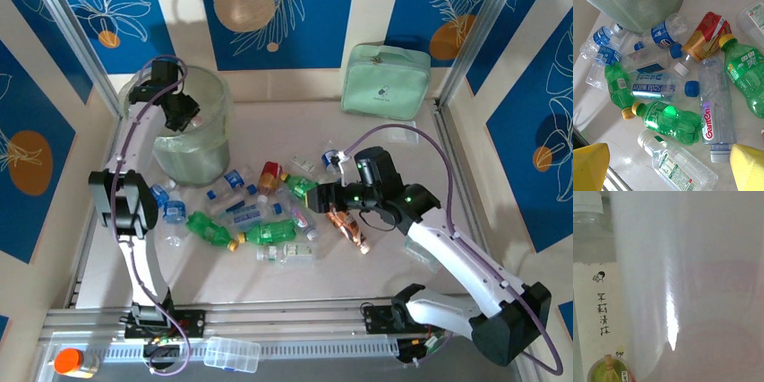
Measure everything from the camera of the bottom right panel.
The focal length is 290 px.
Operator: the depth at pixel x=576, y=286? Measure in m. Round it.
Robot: 0.20 m.
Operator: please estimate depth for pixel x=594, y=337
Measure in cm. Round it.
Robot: 20 cm.
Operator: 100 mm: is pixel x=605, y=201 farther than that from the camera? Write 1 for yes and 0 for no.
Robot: 1
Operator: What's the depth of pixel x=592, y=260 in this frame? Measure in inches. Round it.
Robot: 8 in.
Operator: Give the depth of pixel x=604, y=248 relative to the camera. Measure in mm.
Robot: 210 mm.
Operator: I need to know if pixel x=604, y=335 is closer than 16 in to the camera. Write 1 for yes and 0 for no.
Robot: 1
